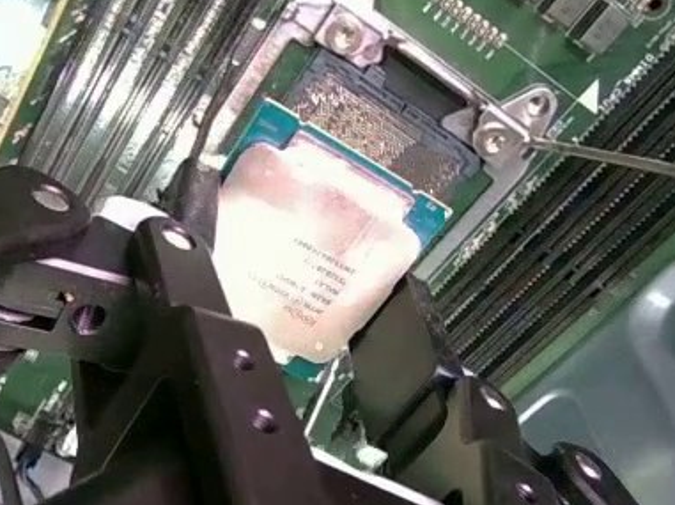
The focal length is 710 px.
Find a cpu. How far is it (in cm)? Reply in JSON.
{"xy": [337, 225], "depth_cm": 14.7}
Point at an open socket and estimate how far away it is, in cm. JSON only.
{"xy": [374, 110], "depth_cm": 17.7}
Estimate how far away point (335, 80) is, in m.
0.17
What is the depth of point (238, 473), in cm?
7.1
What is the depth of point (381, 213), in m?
0.15
